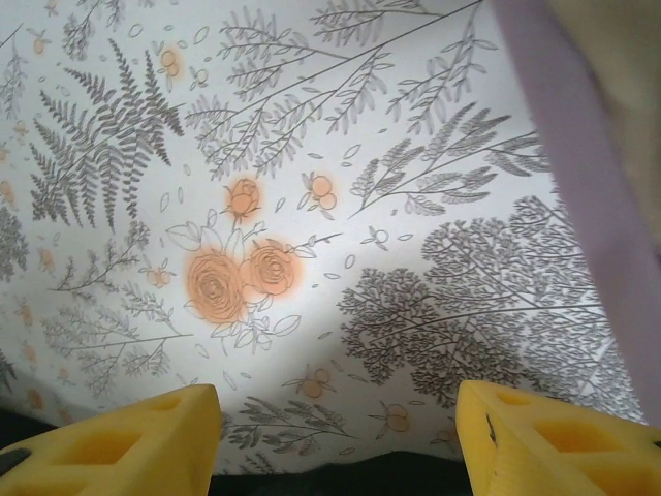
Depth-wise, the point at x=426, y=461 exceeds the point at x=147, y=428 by 12.4 centimetres.
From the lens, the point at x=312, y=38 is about 17.6 centimetres away.
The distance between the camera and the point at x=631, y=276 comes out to 14.5 centimetres.
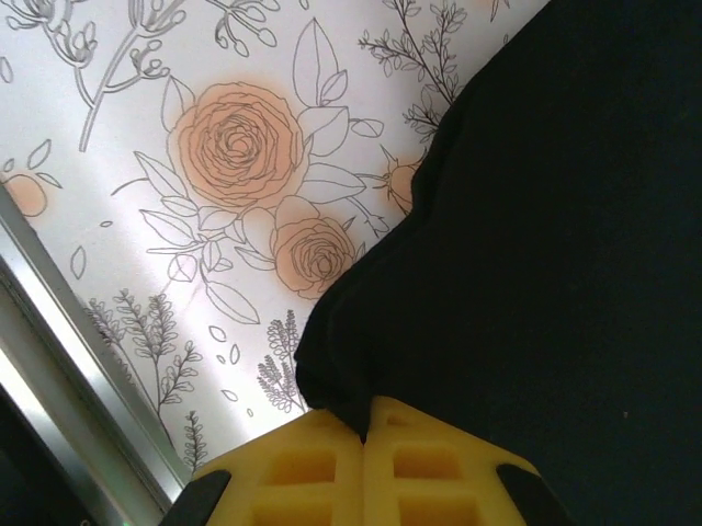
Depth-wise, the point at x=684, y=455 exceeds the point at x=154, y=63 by 3.5 centimetres.
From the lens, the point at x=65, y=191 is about 12.7 centimetres away.
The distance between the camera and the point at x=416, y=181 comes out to 13.8 centimetres.
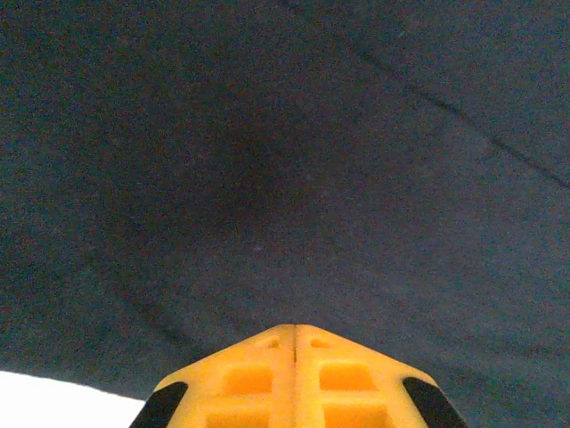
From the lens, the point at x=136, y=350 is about 12.6 centimetres away.
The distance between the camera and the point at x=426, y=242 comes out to 14.9 centimetres.
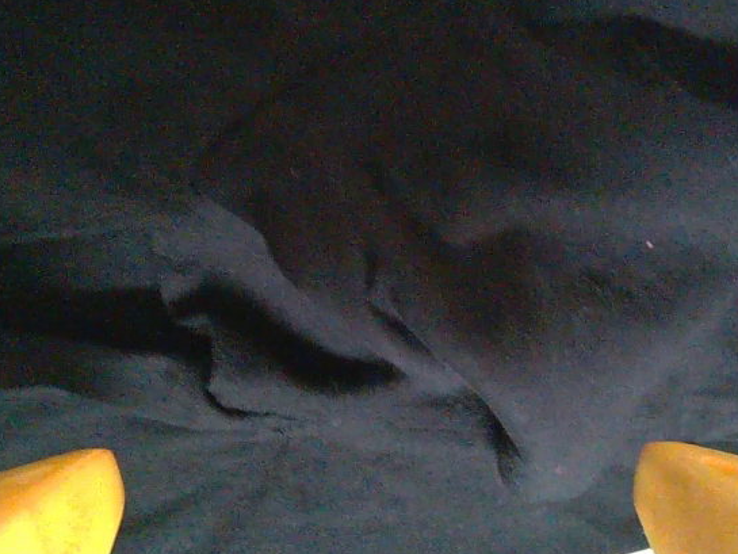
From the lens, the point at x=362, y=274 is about 12.6 centimetres away.
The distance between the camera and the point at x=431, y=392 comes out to 15.0 centimetres.
